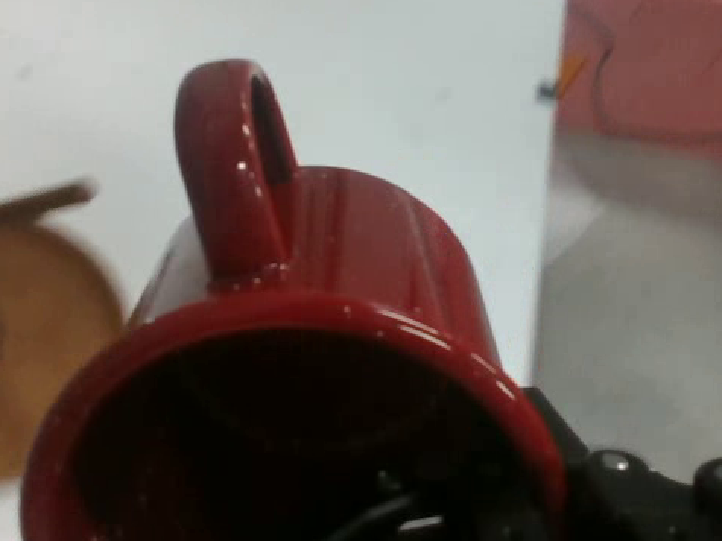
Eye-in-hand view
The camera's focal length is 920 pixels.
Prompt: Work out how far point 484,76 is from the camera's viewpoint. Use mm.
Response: 625mm

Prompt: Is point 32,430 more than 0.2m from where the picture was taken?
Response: yes

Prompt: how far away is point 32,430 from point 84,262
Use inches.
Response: 3.6in

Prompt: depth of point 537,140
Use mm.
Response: 611mm

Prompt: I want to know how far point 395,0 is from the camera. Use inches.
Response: 25.1in

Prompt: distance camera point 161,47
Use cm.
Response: 58.0cm

